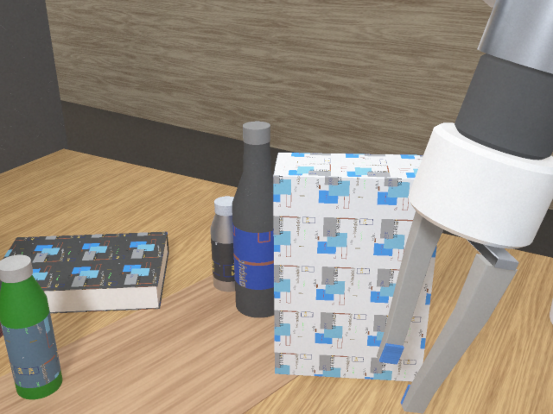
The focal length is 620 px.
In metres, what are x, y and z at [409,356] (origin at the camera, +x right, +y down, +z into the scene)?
(0.134, 0.151, 0.629)

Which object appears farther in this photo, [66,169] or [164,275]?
[66,169]

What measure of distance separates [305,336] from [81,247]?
0.37m

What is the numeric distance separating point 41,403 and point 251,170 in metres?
0.32

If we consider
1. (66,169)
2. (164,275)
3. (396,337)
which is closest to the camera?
(396,337)

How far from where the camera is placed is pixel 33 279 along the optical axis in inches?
23.03

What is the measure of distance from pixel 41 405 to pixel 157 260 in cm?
24.5

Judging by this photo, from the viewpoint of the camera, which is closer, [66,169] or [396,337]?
[396,337]

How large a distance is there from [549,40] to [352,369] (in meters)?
0.41

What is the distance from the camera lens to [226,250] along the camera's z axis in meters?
0.77

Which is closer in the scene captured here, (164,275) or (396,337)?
(396,337)

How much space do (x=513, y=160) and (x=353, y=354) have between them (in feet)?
1.15

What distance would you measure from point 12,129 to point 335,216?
845 millimetres

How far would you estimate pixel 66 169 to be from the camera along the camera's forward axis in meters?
1.19

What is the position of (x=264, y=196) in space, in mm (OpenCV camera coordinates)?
(-13, -12, 685)

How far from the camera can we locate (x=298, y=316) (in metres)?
0.62

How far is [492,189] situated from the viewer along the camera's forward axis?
1.111 feet

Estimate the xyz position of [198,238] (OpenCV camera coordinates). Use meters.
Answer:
(-0.118, 0.048, 0.933)

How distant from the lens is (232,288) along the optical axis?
2.608 feet

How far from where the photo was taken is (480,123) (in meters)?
0.34

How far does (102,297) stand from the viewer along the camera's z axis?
2.461ft

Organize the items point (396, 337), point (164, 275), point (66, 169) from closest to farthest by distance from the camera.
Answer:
point (396, 337) → point (164, 275) → point (66, 169)

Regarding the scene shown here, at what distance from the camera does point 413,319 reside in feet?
2.00
